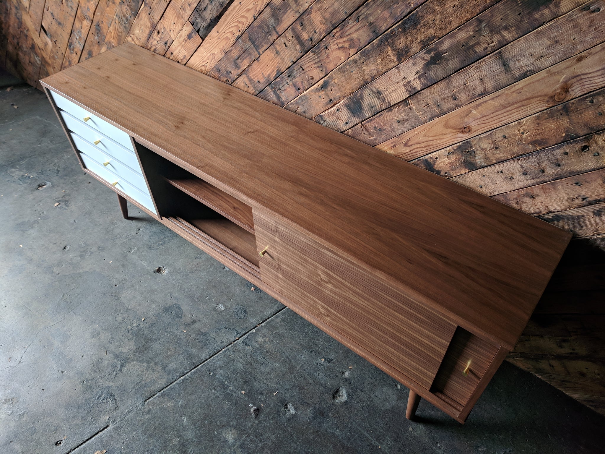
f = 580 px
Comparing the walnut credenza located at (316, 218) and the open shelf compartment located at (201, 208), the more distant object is the open shelf compartment.
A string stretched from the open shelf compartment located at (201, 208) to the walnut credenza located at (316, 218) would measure 0.70m.
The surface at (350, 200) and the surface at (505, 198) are 0.41m apart.
